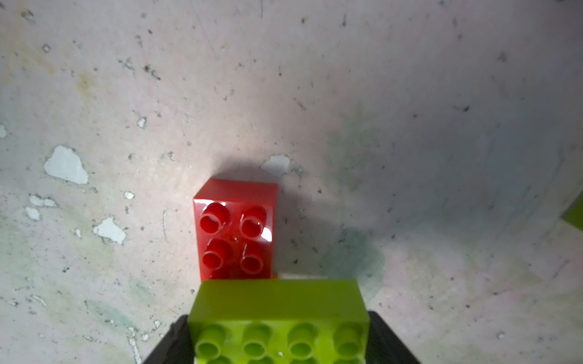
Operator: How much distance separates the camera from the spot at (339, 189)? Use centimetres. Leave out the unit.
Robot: 11.4
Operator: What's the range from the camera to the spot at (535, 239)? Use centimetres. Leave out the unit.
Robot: 12.1
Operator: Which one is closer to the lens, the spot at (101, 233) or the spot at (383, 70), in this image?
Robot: spot at (383, 70)
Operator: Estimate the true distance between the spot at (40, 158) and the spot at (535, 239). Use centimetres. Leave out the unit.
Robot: 23.4
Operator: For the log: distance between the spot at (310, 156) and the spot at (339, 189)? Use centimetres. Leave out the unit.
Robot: 2.0
